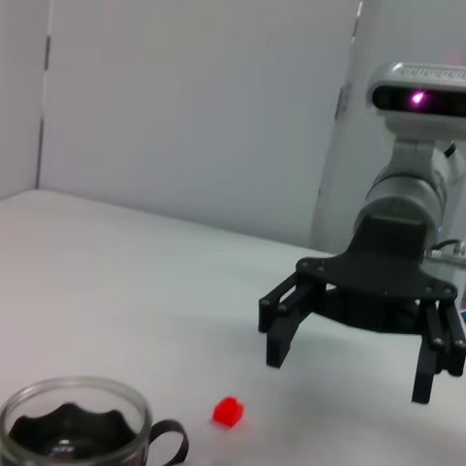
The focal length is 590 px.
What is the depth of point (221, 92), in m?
0.803
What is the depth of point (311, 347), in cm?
54.0
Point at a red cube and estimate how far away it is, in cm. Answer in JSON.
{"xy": [227, 410], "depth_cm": 40.5}
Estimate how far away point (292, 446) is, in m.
0.397
